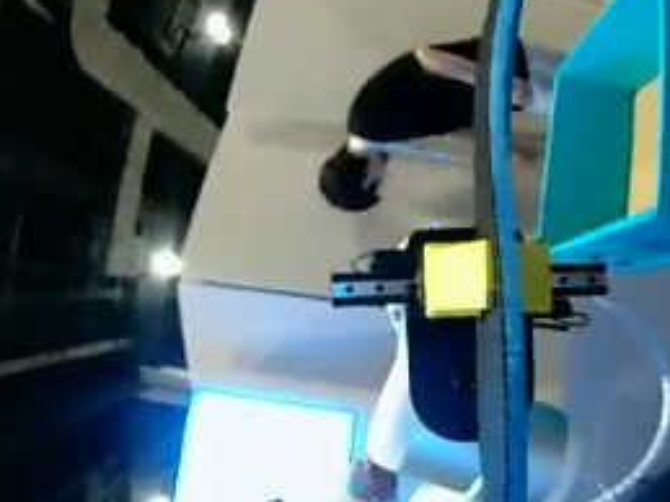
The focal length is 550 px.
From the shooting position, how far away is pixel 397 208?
2.010 metres

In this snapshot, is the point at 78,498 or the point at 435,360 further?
the point at 78,498

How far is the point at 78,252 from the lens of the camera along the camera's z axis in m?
4.621

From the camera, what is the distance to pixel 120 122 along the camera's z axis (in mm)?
4719

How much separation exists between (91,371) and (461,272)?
548.4 centimetres

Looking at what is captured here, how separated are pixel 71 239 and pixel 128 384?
1.730m

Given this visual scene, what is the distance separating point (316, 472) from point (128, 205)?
3923 mm

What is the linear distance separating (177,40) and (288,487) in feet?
14.739

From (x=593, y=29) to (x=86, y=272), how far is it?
4.957 m

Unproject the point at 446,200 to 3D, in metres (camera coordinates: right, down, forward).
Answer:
(0.410, -0.191, 2.005)

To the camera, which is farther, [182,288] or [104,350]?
[104,350]

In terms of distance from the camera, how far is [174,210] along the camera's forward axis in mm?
5398

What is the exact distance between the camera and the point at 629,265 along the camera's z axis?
62.4 centimetres

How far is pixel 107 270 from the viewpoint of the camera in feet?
16.428

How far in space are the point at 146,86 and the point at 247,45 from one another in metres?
3.063

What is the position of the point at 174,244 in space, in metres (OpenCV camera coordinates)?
(-1.663, -0.095, 5.454)

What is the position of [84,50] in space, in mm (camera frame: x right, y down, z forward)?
(-2153, -1640, 3953)

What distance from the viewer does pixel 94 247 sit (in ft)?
15.708

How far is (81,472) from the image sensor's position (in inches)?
190.50

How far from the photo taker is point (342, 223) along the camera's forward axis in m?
2.002

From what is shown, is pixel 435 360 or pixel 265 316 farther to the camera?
pixel 265 316

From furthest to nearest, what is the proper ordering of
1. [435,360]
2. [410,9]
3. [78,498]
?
[78,498] > [410,9] > [435,360]

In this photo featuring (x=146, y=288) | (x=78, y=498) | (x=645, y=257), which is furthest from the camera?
(x=146, y=288)
